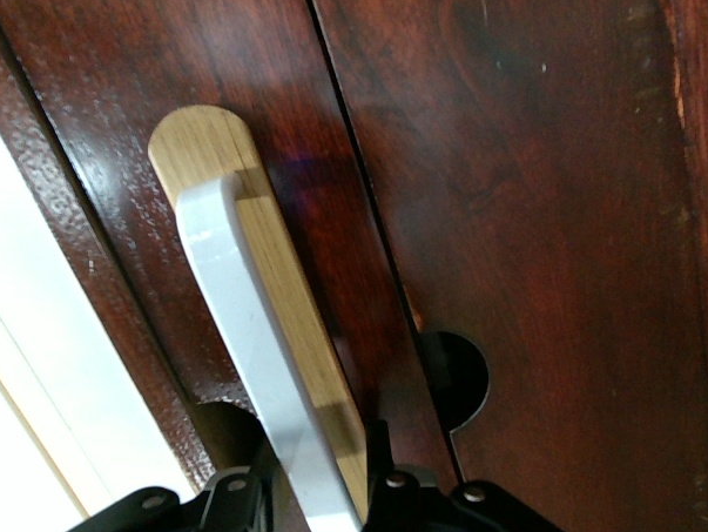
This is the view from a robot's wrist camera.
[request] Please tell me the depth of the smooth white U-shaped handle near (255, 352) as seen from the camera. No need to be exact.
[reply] It's 0.12 m away.
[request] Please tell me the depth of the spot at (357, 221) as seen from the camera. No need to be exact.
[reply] It's 0.14 m away.
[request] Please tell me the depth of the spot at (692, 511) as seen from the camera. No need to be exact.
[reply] It's 0.19 m away.
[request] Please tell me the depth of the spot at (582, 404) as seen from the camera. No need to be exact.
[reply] It's 0.17 m away.
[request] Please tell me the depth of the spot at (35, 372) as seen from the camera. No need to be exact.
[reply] It's 0.15 m away.
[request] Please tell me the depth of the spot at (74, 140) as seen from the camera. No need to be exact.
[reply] It's 0.13 m away.
